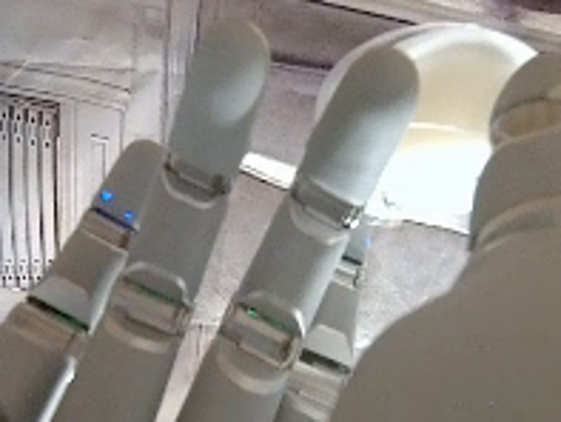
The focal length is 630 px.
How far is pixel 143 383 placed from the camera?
10.7 cm

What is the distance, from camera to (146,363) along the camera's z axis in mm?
110

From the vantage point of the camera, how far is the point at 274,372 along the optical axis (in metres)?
0.118

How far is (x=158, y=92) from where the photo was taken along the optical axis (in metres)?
0.604

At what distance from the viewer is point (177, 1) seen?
589 mm

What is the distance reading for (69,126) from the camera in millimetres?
605

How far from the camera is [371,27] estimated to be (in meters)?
0.620

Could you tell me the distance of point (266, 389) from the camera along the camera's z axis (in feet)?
0.380

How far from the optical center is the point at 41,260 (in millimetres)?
651
